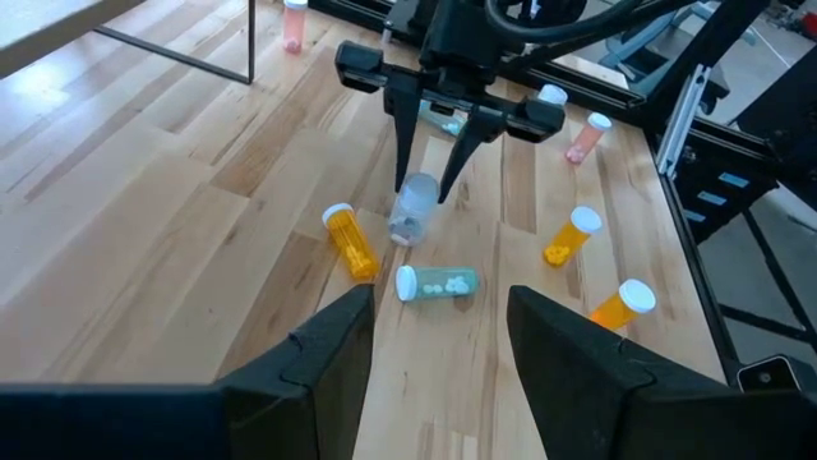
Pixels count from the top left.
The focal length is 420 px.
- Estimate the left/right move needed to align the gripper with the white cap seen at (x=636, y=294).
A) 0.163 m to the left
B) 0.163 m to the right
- B
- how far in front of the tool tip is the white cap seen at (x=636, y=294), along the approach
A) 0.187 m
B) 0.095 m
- A
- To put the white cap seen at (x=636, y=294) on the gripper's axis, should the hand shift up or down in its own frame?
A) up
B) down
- B
